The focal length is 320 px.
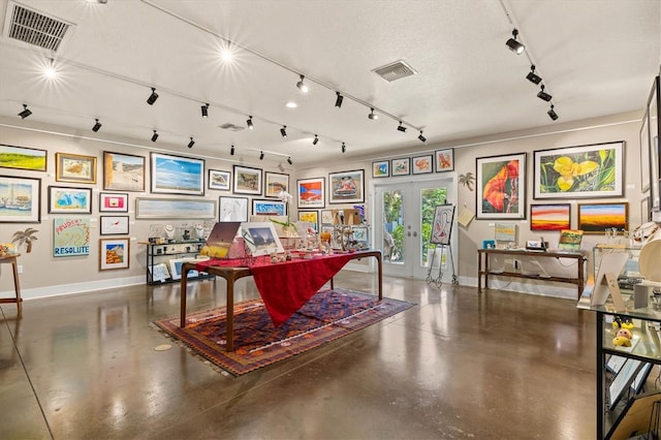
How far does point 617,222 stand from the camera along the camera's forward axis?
16.2 feet

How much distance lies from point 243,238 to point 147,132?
151 inches

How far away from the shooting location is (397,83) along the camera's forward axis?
12.8ft

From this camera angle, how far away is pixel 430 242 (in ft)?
21.9

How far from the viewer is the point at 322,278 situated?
4.01 meters

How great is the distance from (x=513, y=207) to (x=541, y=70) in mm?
2943

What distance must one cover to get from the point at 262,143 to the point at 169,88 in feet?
10.1

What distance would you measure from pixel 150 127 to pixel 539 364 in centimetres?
653

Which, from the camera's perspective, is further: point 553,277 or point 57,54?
point 553,277

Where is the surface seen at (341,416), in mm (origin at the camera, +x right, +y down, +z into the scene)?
(72, 1298, 2135)

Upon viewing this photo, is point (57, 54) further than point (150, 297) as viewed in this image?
No

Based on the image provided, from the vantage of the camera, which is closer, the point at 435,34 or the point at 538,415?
the point at 538,415

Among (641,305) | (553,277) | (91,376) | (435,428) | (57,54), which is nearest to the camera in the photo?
(641,305)

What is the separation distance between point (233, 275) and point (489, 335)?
2.86m

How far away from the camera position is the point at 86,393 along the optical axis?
241 cm

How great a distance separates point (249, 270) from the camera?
325cm

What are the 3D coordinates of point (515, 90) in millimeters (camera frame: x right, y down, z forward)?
(2352, -1645, 4105)

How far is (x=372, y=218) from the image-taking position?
26.2 ft

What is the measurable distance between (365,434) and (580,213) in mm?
5277

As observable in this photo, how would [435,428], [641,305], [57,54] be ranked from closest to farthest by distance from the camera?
1. [641,305]
2. [435,428]
3. [57,54]

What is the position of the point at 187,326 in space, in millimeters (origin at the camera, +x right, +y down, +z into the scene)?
(-1699, 1269, 3842)

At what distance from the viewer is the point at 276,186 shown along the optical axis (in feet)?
29.9

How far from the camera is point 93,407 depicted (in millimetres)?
2229
